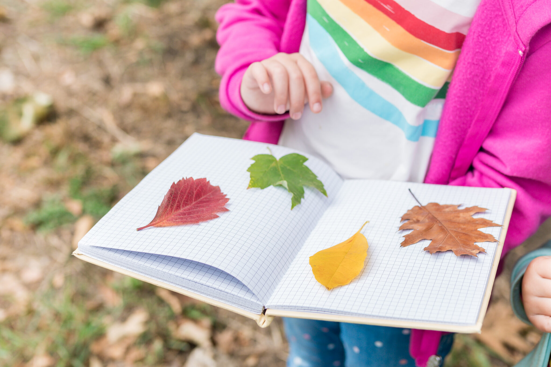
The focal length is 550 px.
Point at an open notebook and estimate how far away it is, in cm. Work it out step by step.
Position in the image: (285, 243)
Opposite edges: (100, 219), (494, 269)
Span in the image = sqrt((494 - 100)**2 + (269 - 219)**2) = 397 px
Actual span ~ 25.7 cm
Depth = focal length * actual span / span in the image = 550 * 25.7 / 397 = 35.6 cm
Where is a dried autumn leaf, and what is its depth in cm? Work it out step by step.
Position in the image: (446, 227)
Opposite edges: (402, 224), (497, 240)
Span in the image = sqrt((497 - 402)**2 + (240 - 224)**2) = 96 px
Actual span ~ 6.2 cm
Depth = focal length * actual span / span in the image = 550 * 6.2 / 96 = 35.5 cm
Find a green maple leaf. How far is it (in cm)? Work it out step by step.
Position in the image: (283, 175)
Opposite edges: (248, 167), (323, 185)
Span in the image = sqrt((323 - 248)**2 + (185 - 167)**2) = 77 px
Actual span ~ 5.6 cm
Depth = focal length * actual span / span in the image = 550 * 5.6 / 77 = 40.0 cm
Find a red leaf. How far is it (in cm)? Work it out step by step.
Position in the image: (189, 203)
Opposite edges: (136, 230), (224, 193)
Span in the image = sqrt((224 - 136)**2 + (230 - 193)**2) = 95 px
Actual span ~ 6.5 cm
Depth = focal length * actual span / span in the image = 550 * 6.5 / 95 = 37.6 cm
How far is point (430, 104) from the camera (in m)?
0.42
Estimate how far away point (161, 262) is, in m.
0.36
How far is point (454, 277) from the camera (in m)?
0.33
